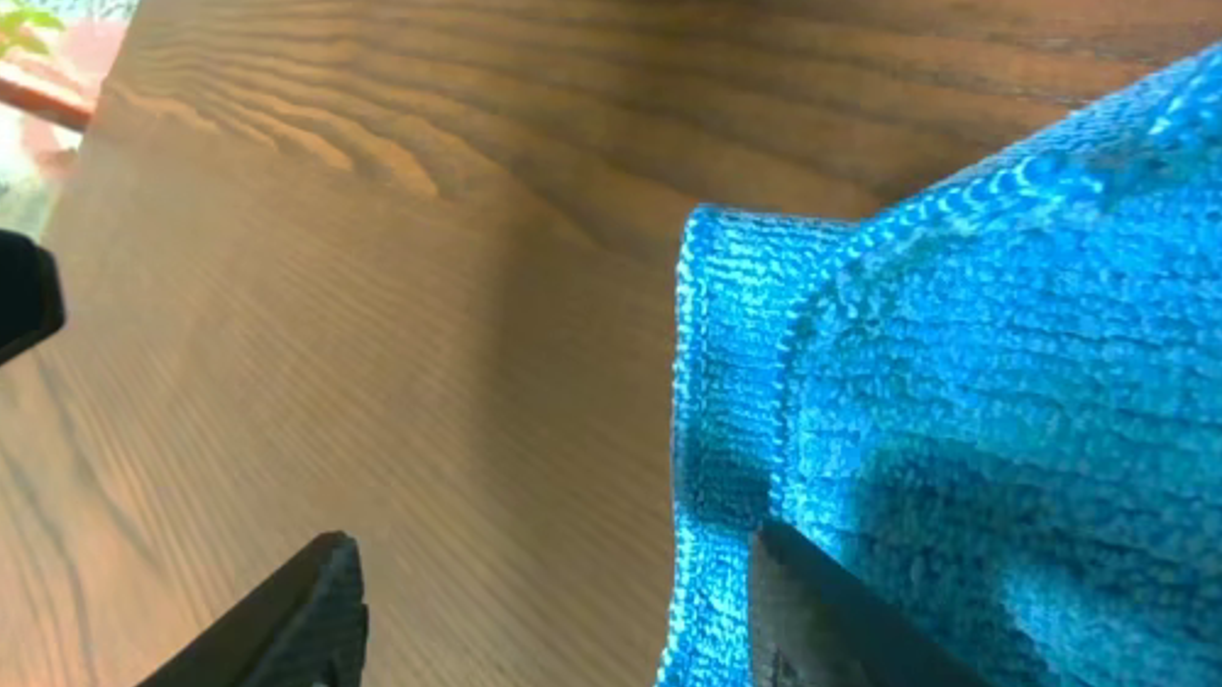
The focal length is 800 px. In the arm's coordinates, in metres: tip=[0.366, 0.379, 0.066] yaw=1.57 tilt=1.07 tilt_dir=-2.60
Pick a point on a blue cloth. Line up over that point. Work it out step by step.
Blue cloth: pixel (1000, 387)
Spot straight below the gripper: (686, 601)
Error right in the image ≈ 0.046 m
Error up in the image ≈ 0.024 m
Image right, in the arm's axes = (cos(yaw), sin(yaw)) = (cos(1.57), sin(1.57)) = (0.001, 1.000)
Image up, in the arm's axes = (-sin(yaw), cos(yaw)) = (-1.000, 0.001)
Move = error right · image right + error up · image up = 0.046 · (0.001, 1.000) + 0.024 · (-1.000, 0.001) = (-0.024, 0.046) m
New position = tip + move = (0.366, 0.379) + (-0.024, 0.046) = (0.342, 0.425) m
Length of the move = √((-0.024)² + 0.046²) = 0.052 m
Lined up before the move (within 0.02 m)? 0.052 ≥ 0.02, so no
